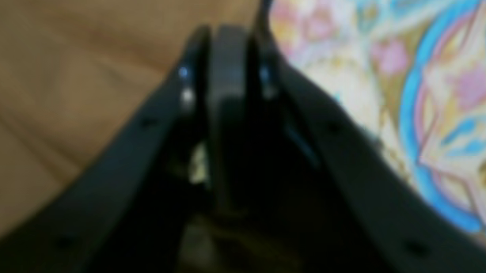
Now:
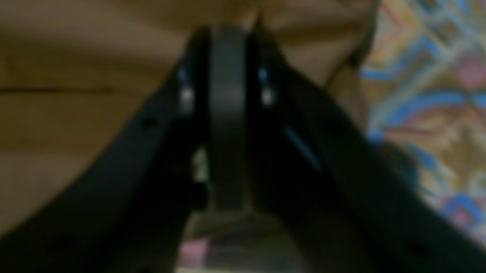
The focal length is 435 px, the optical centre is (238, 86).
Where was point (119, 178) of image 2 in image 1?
on the gripper
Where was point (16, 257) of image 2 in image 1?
on the gripper
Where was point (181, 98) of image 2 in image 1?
on the gripper
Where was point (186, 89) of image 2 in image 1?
on the gripper
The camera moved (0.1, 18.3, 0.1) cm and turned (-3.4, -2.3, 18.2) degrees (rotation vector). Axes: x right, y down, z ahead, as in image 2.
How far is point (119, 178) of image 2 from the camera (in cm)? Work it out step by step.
In image 1: it moves with the camera, so can't triangulate
Depth by eye ≈ 7.0 cm
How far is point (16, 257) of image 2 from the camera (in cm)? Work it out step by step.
In image 1: it moves with the camera, so can't triangulate
Depth by eye ≈ 5.4 cm
